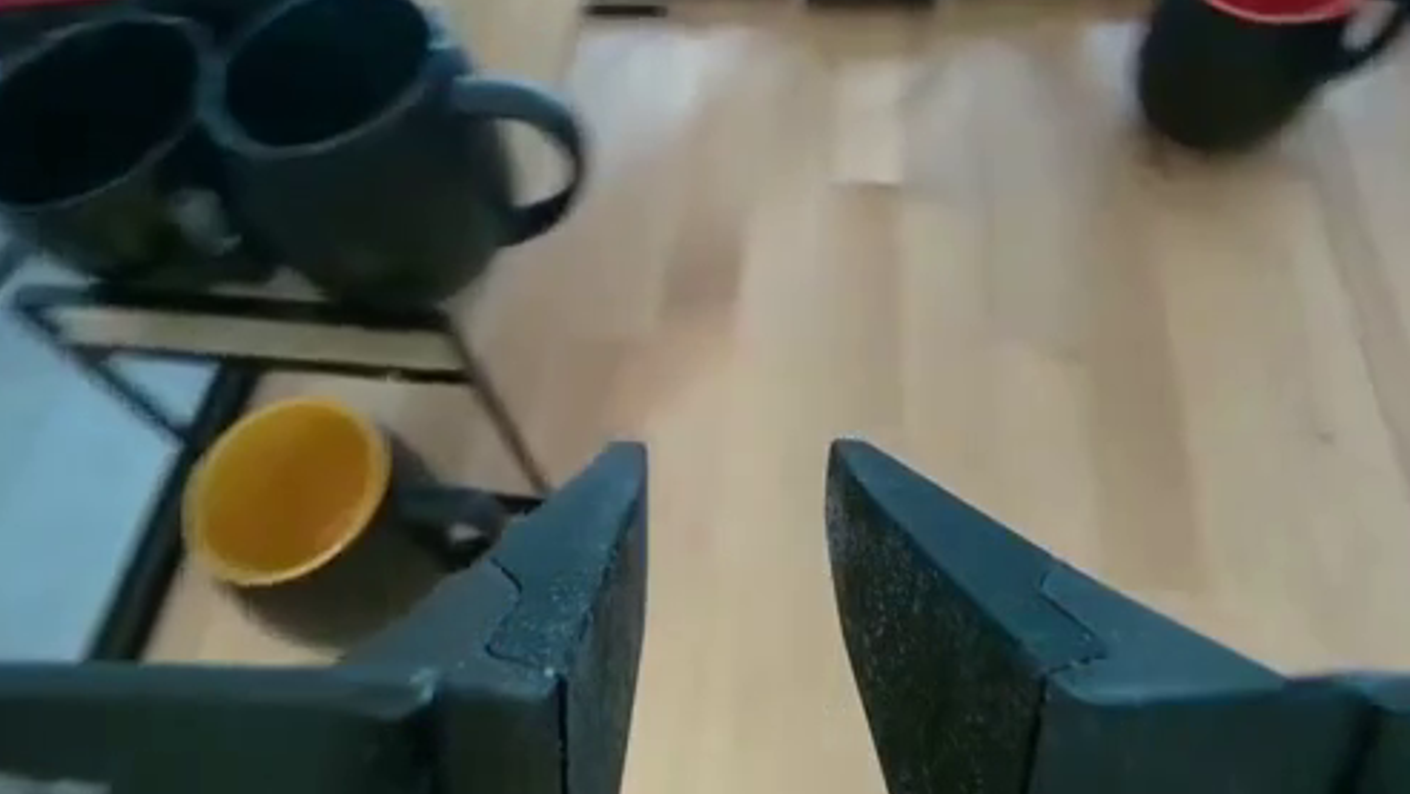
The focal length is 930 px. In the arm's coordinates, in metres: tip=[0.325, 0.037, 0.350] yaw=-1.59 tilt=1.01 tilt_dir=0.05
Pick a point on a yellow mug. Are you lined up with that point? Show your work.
Yellow mug: at (285, 491)
Going straight down, the gripper lands: below the image
Offset right in the image ≈ -0.218 m
Offset up in the image ≈ 0.151 m
Image right, in the arm's axes = (cos(yaw), sin(yaw)) = (cos(-1.59), sin(-1.59)) = (-0.019, -1.000)
Image up, in the arm's axes = (-sin(yaw), cos(yaw)) = (1.000, -0.019)
Move = offset right · image right + offset up · image up = -0.218 · (-0.019, -1.000) + 0.151 · (1.000, -0.019) = (0.155, 0.215) m
Goal = tip + move = (0.325, 0.037) + (0.155, 0.215) = (0.480, 0.252) m
Length of the move = √(0.155² + 0.215²) = 0.265 m
Lined up (within 0.02 m)? 0.265 ≥ 0.02, so no
